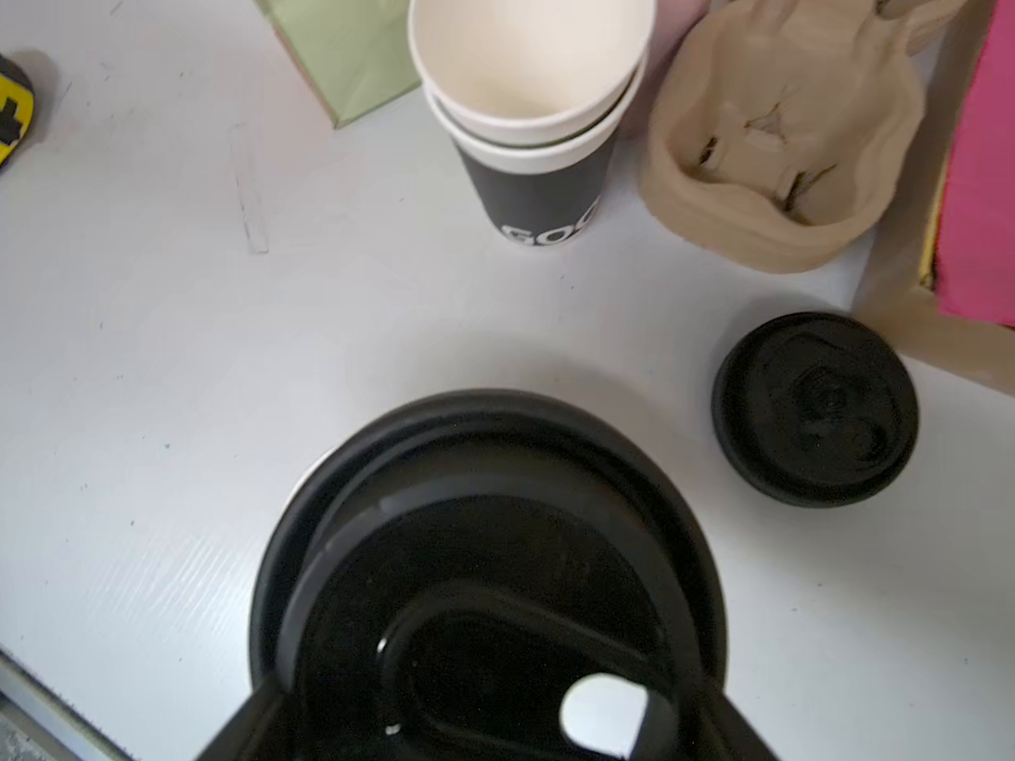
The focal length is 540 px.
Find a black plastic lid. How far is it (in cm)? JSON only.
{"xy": [490, 587], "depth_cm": 8.4}
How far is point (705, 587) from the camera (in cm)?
9.2
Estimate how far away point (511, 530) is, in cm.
8.4
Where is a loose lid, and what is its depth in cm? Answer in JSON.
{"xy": [814, 411], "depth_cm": 24.6}
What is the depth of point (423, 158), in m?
0.330
